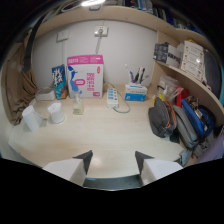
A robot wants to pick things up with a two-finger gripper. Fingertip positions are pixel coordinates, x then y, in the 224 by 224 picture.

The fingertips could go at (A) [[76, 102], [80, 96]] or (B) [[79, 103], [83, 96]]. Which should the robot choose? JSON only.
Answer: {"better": "A", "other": "slips"}

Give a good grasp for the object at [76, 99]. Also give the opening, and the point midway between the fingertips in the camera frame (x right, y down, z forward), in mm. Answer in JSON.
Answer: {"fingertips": [[71, 101], [83, 97]], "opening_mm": 66, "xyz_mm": [-162, -62, 388]}

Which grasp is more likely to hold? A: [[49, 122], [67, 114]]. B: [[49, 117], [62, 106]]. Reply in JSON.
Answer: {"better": "B", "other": "misses"}

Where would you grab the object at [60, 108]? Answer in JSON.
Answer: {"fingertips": [[48, 115], [63, 108]]}

